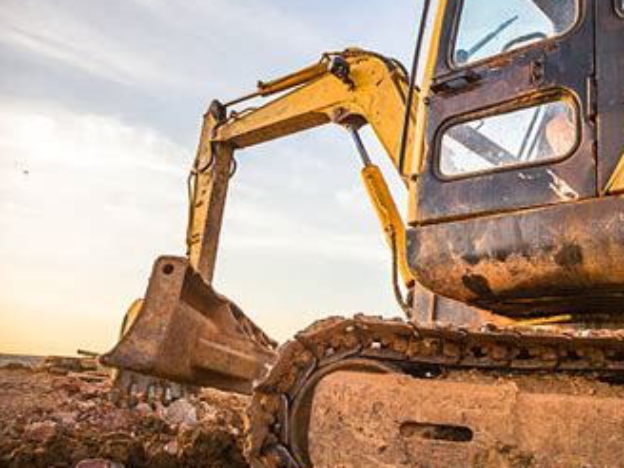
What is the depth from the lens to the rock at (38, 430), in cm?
275.0
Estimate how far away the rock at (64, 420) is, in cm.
367.2
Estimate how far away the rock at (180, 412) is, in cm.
413.7
